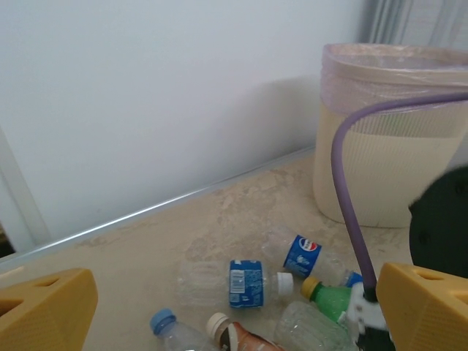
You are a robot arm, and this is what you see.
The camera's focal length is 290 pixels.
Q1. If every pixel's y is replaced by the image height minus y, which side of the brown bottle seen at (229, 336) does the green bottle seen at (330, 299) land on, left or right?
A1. right

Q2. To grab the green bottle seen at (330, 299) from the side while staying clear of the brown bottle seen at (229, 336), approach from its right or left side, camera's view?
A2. right

